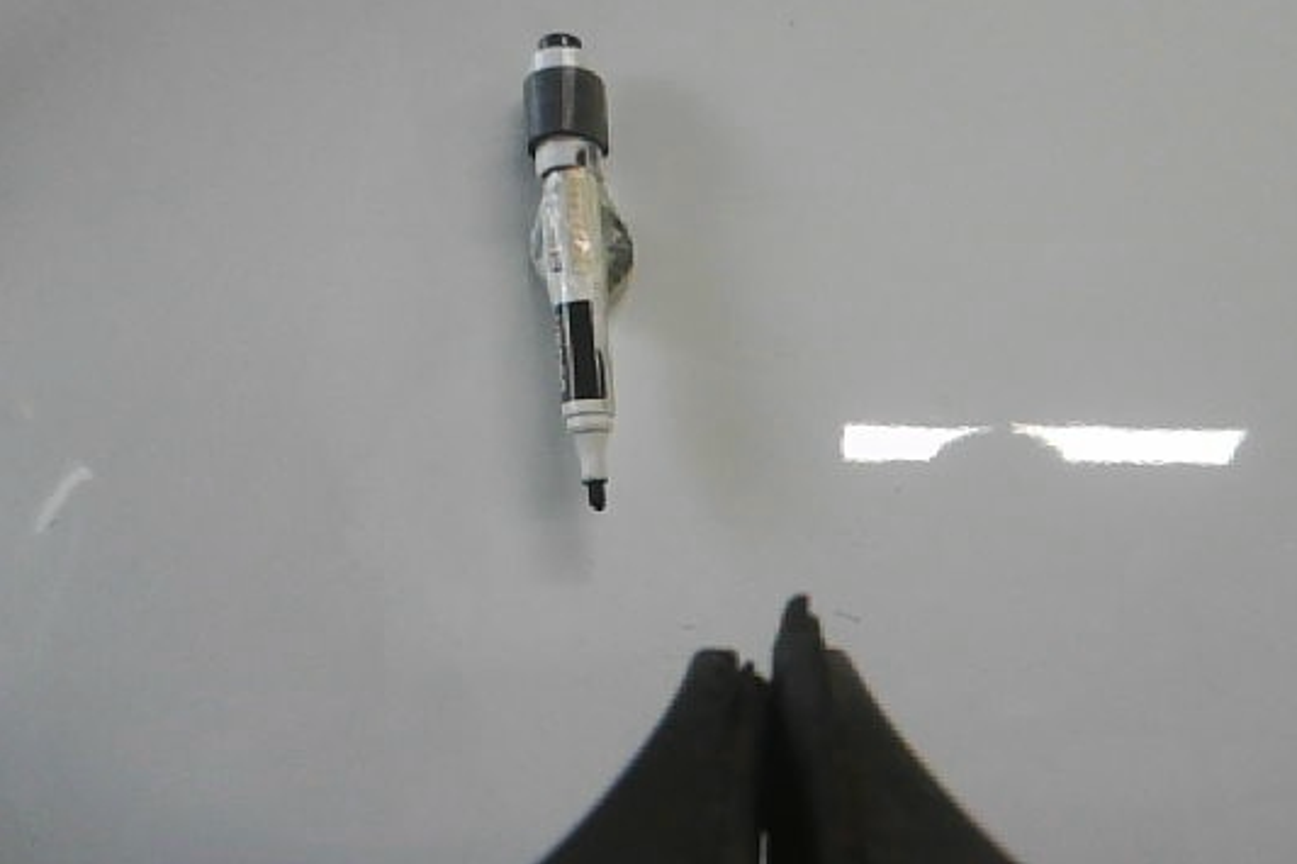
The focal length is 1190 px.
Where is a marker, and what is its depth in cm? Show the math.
Position in the image: (575, 261)
Opposite edges: (545, 35), (614, 418)
Apparent size = sqrt((614 - 545)**2 + (418 - 35)**2) = 389 px
Real size ~ 11.3 cm
Distance from the camera = focal length * real size / apparent size = 1190 * 11.3 / 389 = 34.6 cm
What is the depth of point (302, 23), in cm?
37.7
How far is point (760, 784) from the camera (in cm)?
11.2
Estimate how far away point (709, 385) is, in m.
0.367
